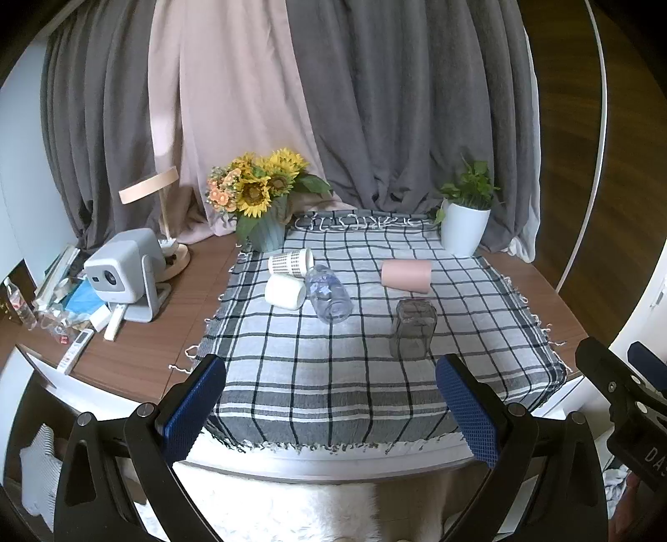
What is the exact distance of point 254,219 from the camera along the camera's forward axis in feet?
1.856

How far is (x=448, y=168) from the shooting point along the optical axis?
694 mm

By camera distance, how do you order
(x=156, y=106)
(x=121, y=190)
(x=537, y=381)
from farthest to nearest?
(x=156, y=106), (x=121, y=190), (x=537, y=381)

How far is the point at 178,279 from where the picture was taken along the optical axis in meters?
0.632

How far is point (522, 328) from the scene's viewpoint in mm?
440

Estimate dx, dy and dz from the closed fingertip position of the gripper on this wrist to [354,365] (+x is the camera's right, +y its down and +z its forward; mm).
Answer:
(41, 101, 282)

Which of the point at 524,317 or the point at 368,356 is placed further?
the point at 524,317

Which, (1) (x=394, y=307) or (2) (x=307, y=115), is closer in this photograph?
(1) (x=394, y=307)

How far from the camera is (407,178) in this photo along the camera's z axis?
0.689 m

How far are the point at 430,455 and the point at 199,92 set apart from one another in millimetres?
1123

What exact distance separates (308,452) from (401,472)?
285 mm

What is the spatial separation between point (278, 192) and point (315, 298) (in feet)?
0.856

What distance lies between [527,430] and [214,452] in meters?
0.634

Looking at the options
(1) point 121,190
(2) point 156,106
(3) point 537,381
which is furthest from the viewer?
(2) point 156,106

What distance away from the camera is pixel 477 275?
59.8 cm

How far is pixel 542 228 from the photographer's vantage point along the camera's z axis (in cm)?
57.8

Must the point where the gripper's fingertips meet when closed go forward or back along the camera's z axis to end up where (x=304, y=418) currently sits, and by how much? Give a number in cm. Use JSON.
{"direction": "forward", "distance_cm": 21.0}

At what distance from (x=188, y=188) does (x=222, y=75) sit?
1.319 ft

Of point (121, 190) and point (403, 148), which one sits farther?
point (403, 148)

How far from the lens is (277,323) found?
1.616 ft

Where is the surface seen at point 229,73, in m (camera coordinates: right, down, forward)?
(-0.281, -0.583, 0.491)

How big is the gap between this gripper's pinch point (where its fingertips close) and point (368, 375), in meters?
0.295

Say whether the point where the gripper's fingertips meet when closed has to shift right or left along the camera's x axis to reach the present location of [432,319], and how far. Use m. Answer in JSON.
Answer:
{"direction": "right", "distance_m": 0.156}

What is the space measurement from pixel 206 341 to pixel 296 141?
575 mm

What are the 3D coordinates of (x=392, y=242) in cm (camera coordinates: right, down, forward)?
(18.4, -12.1, 73.6)

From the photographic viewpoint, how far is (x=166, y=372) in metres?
0.393

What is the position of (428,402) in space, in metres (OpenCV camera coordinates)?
(0.152, 0.182, 0.344)
